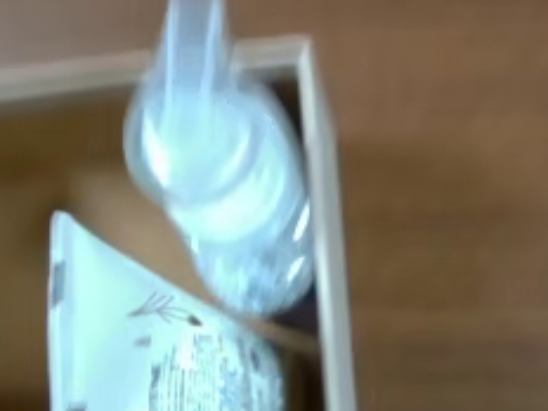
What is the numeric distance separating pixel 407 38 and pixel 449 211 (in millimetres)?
86

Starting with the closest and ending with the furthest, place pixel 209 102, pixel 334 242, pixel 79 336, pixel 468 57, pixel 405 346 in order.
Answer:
pixel 79 336 → pixel 209 102 → pixel 334 242 → pixel 405 346 → pixel 468 57

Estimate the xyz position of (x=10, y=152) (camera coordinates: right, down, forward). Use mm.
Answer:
(-119, -23, 347)

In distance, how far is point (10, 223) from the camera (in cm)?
38.3

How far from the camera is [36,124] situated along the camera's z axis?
0.313 meters

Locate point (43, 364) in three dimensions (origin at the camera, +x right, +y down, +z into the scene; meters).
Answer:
(-0.111, 0.077, 0.365)

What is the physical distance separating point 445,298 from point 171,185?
0.591ft

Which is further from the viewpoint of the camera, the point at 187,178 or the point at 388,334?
the point at 388,334

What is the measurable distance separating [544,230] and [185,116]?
20.4cm

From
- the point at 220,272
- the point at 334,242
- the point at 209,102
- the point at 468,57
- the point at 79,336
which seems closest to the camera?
the point at 79,336

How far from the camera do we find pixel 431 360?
33.6 cm

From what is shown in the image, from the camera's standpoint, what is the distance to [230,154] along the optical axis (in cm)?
20.3

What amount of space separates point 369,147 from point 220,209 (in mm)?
151

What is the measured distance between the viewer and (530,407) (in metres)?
0.324

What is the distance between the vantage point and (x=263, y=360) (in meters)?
0.245

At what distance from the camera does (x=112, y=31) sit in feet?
1.311

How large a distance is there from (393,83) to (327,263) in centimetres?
14.5

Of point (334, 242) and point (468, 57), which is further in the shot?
point (468, 57)

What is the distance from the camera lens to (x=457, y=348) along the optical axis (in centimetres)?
33.5

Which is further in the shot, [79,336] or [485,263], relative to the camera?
[485,263]

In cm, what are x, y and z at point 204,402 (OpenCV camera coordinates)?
(-1.8, 5.1, 19.5)

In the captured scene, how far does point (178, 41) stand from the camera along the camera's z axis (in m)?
0.203

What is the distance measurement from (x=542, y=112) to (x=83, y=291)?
26.2 centimetres
